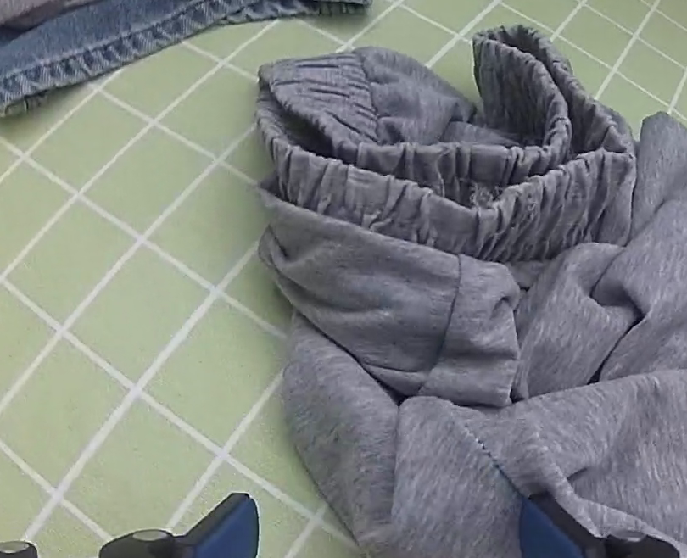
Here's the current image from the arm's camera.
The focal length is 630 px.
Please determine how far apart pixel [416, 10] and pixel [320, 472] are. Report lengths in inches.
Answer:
9.9 in.
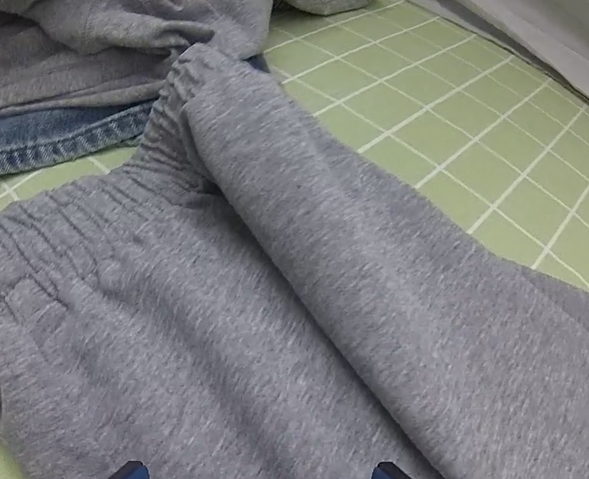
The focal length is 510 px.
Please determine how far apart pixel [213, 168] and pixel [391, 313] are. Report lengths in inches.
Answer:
3.6 in.
